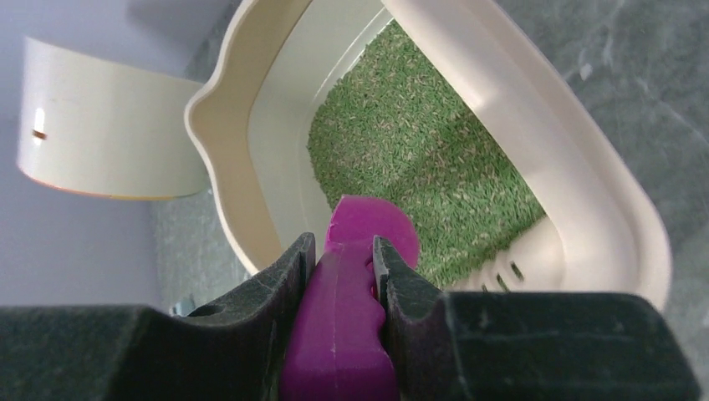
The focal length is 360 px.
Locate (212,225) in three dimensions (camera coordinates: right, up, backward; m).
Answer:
(-0.266, -0.047, -0.650)

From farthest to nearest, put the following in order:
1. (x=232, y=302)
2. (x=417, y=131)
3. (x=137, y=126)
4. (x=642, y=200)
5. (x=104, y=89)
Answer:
(x=137, y=126) → (x=104, y=89) → (x=417, y=131) → (x=642, y=200) → (x=232, y=302)

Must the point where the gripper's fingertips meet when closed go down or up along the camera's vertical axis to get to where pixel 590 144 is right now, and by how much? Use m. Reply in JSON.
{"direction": "up", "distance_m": 0.046}

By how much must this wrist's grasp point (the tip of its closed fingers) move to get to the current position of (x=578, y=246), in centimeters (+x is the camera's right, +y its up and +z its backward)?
(10.9, -0.4, -2.2)

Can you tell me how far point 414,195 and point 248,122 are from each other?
0.675 ft

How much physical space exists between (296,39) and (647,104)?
0.294 meters

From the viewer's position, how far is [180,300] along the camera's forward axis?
757 millimetres

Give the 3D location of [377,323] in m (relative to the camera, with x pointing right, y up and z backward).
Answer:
(0.004, -0.031, -0.088)

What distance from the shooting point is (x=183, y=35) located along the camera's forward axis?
2.138 ft

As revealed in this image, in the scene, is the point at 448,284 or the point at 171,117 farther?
the point at 171,117

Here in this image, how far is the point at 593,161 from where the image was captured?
0.180 m

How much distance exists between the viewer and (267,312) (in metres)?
0.074

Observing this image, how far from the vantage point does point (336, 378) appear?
7.3 cm

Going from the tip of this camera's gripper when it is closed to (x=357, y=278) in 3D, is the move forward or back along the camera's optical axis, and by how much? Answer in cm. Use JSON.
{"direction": "back", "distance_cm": 3.2}

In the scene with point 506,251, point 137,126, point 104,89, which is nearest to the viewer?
point 506,251

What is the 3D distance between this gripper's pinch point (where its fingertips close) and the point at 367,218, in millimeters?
30

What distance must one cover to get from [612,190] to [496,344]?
18.1 cm

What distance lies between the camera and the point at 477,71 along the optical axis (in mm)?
183

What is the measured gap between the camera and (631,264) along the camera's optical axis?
16.7 centimetres

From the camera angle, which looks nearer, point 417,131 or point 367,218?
point 367,218

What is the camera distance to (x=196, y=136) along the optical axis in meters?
0.341

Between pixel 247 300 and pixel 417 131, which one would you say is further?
pixel 417 131

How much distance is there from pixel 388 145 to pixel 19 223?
31.62 inches

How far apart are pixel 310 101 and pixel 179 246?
50.1 centimetres

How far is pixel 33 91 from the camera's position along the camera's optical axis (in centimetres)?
42.6

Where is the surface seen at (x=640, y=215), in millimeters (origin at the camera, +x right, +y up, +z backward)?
(132, -8, -169)

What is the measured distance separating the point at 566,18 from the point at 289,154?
0.308 meters
